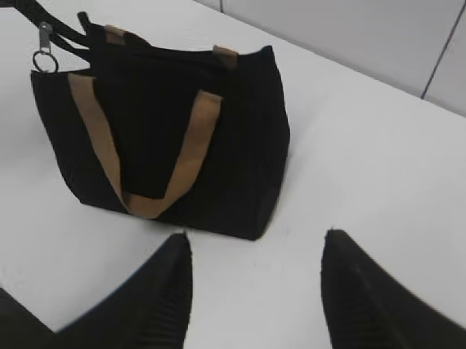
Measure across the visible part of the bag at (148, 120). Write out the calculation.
Physical span ≈ 28.9 cm
Edge pixels: (35, 99), (288, 148)
Span in pixels = √((288 − 35)² + (148 − 99)²) = 258 px
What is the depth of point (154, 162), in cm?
43.7
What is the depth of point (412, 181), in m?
0.546
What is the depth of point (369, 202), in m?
0.528
